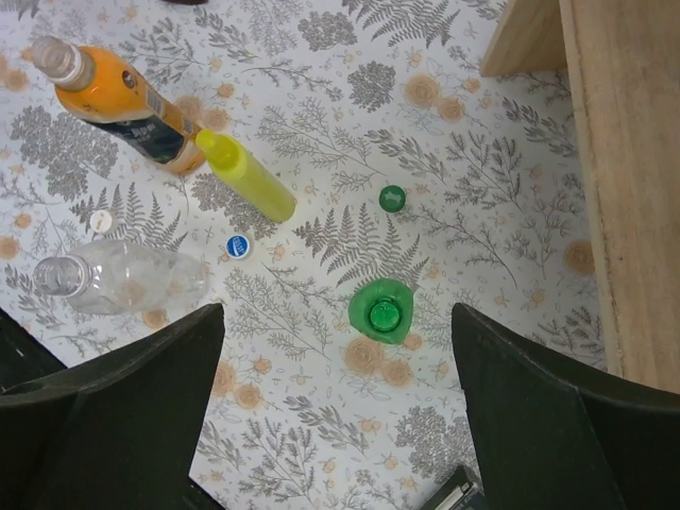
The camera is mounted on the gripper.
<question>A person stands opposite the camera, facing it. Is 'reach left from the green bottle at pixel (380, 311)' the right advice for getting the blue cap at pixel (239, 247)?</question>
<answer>No.</answer>
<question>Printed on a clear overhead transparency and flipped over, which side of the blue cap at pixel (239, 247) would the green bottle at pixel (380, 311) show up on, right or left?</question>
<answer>Left.</answer>
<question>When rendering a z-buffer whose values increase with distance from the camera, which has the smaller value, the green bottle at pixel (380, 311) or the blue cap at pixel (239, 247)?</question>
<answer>The green bottle.</answer>
